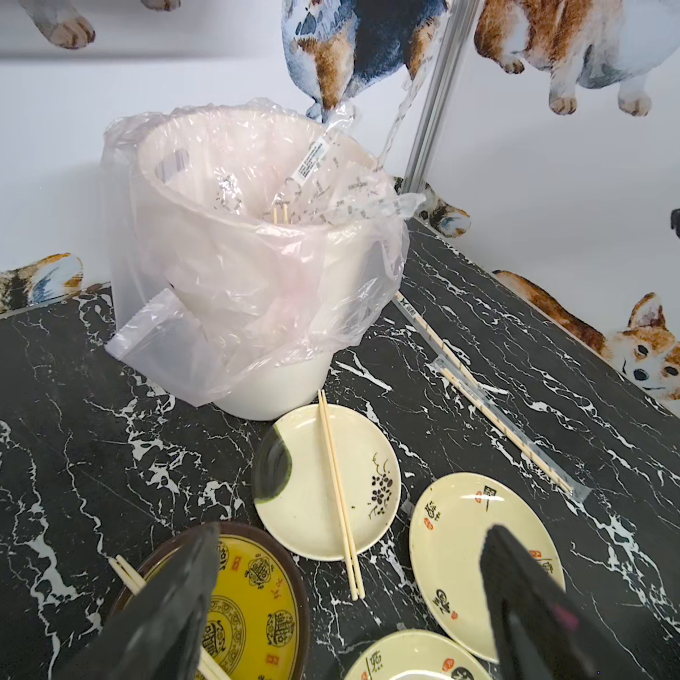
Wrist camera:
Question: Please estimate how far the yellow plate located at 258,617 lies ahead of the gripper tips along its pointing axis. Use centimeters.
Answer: Looks like 11.3 cm.

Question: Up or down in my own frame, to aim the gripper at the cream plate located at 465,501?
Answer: For pointing at the cream plate located at 465,501, the required vertical shift in the gripper's frame is down.

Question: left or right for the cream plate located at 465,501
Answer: Going by the photo, right.

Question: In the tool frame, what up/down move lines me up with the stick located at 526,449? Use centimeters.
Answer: The up/down move of the end effector in its own frame that lines it up with the stick located at 526,449 is 23.9 cm down.

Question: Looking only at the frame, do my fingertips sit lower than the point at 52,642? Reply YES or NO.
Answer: NO.

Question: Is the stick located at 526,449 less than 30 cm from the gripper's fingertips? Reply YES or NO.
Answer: NO

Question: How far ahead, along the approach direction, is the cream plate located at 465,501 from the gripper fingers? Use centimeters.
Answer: 21.9 cm more.

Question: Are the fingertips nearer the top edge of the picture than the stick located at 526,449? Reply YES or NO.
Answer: NO.

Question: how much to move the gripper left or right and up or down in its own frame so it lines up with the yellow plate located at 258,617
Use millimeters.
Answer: Go 76 mm to the left and 240 mm down.

